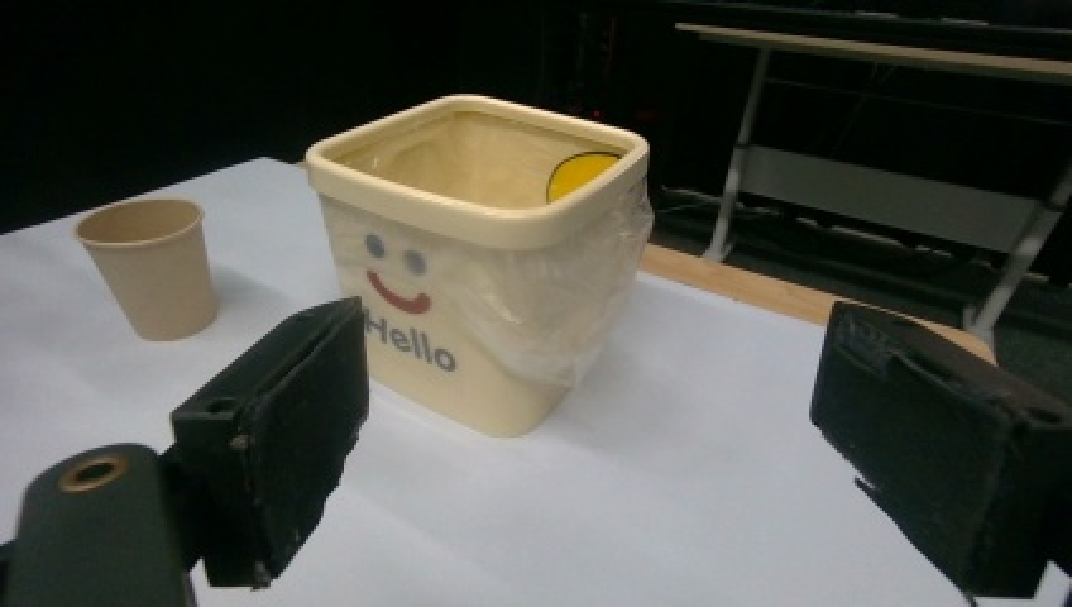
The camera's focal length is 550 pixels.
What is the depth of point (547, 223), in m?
0.25
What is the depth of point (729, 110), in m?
1.85
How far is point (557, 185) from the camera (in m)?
0.39
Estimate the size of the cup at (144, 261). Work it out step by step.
Physical size ≈ 10.0 cm
Edge pixels: (134, 200), (158, 339)
Size in pixels = sqrt((158 - 134)^2 + (339 - 200)^2) = 141 px
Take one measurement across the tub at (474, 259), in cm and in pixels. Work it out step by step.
Physical size ≈ 22.7 cm
Edge pixels: (459, 98), (553, 410)
Size in pixels = sqrt((553 - 459)^2 + (410 - 98)^2) = 326 px
